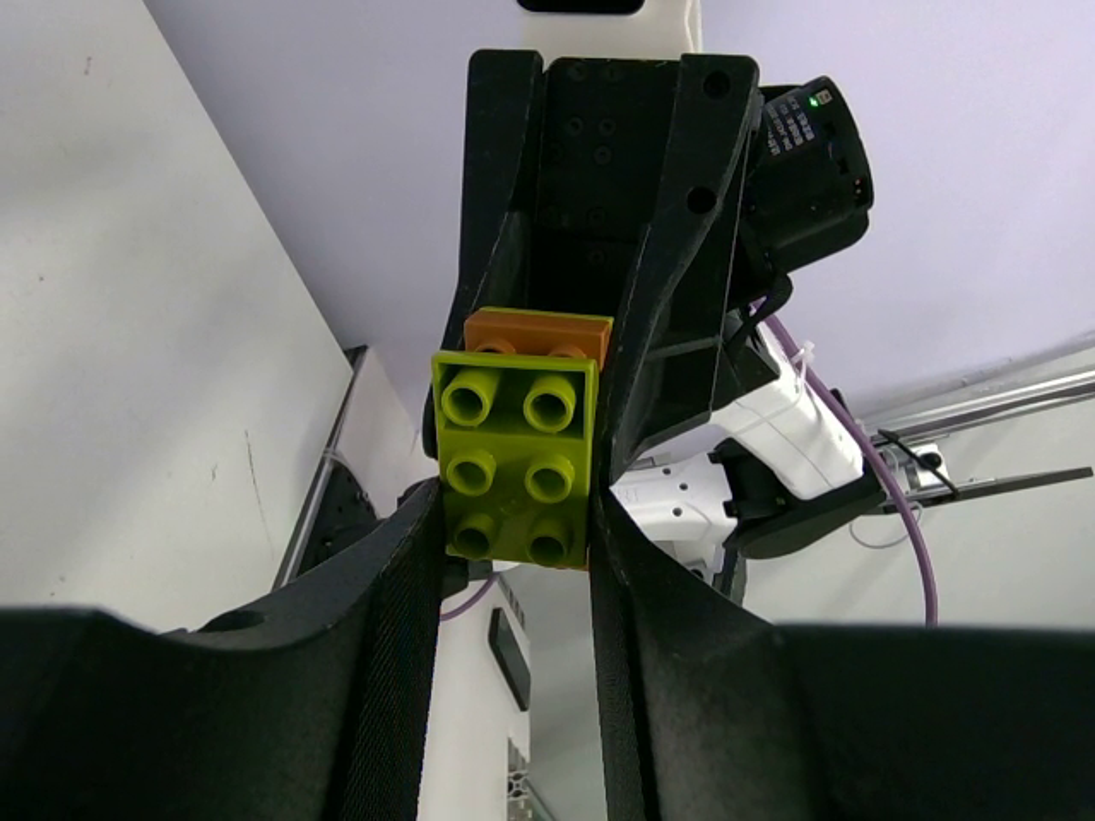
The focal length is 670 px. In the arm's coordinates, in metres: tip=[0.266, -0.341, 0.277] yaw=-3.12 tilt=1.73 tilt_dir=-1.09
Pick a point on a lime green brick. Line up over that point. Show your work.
Lime green brick: at (515, 414)
Going straight down, the gripper lands at: (518, 494)
Offset right in the picture ≈ -0.021 m
Offset up in the picture ≈ -0.009 m, after correcting for the viewing angle (in raw pixels, the point is above the landing spot)
Picture right, in the arm's axes = (cos(yaw), sin(yaw)) = (cos(-3.12), sin(-3.12)) = (-1.000, -0.022)
Picture up, in the arm's axes = (-sin(yaw), cos(yaw)) = (0.022, -1.000)
Move = offset right × picture right + offset up × picture up = -0.021 × (-1.000, -0.022) + (-0.009) × (0.022, -1.000) = (0.021, 0.009) m
Target = tip + move = (0.266, -0.341) + (0.021, 0.009) = (0.287, -0.332) m
Length of the move = √(0.021² + 0.009²) = 0.023 m
Lined up already (within 0.02 m)? 0.023 ≥ 0.02, so no
